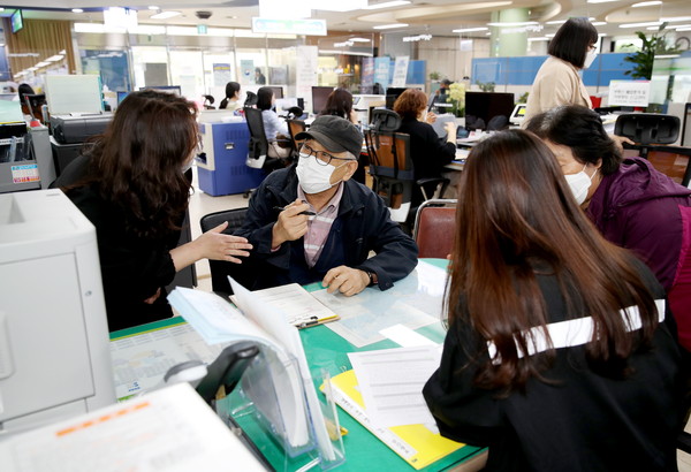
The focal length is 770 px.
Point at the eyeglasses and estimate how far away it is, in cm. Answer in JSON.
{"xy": [318, 154], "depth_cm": 203.6}
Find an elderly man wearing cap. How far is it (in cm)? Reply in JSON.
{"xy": [324, 220], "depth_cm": 206.3}
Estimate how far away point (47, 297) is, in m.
1.143
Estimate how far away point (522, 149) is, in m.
1.348
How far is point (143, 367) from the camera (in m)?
1.524
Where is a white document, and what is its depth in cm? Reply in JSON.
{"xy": [297, 350], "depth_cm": 120.9}
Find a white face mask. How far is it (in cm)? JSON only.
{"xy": [314, 174], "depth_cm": 202.4}
